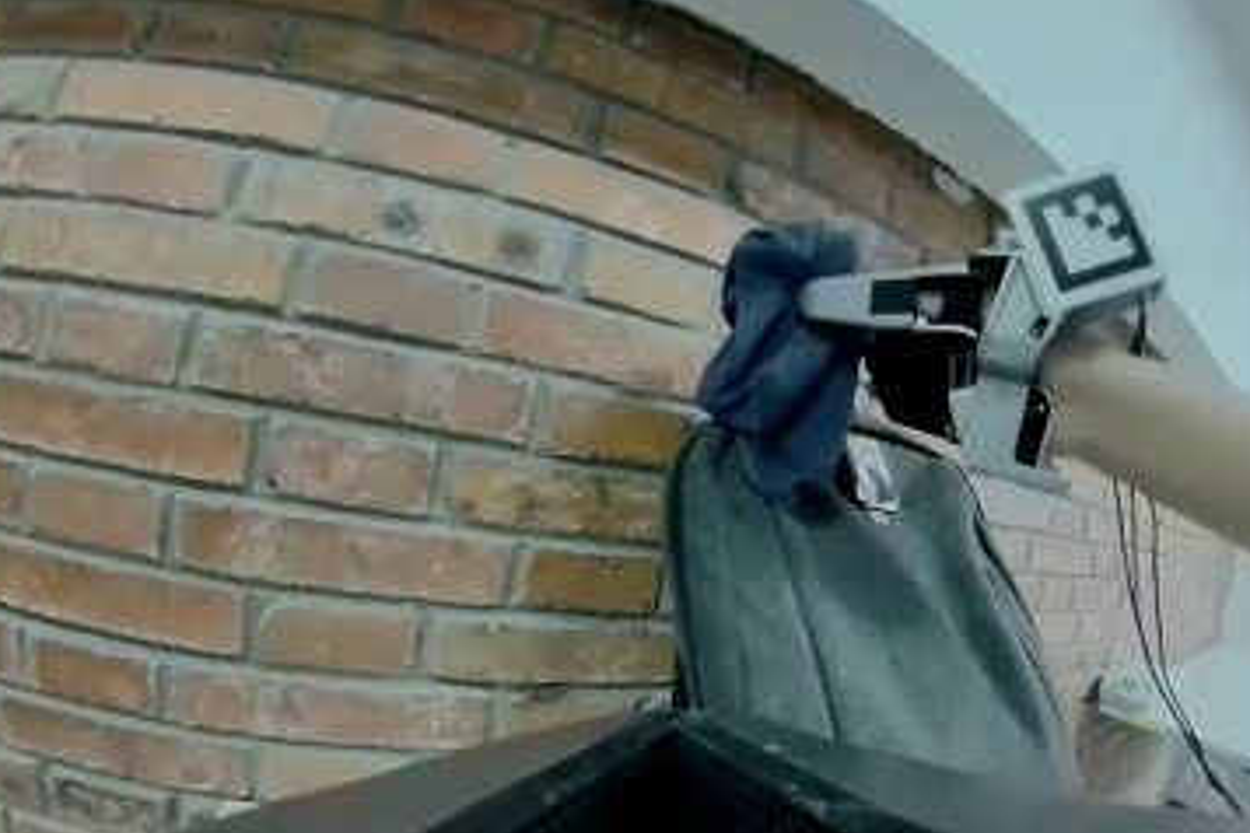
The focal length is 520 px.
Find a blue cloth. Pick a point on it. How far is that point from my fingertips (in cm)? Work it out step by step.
Where the fingertips would meet: at (696, 703), depth: about 11.0 cm
Blue cloth: at (779, 386), depth: about 30.7 cm
Forward = object depth - fingertip depth = 30.7 - 11.0 = 19.7 cm
Right of the fingertips: about 6.2 cm
Down from the fingertips: about -9.8 cm
Straight-line distance = sqrt(forward^2 + right^2 + down^2) = sqrt(19.7^2 + 6.2^2 + (-9.8)^2) = 22.9 cm
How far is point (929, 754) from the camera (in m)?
0.222
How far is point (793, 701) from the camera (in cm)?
23.0
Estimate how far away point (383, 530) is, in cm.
33.2
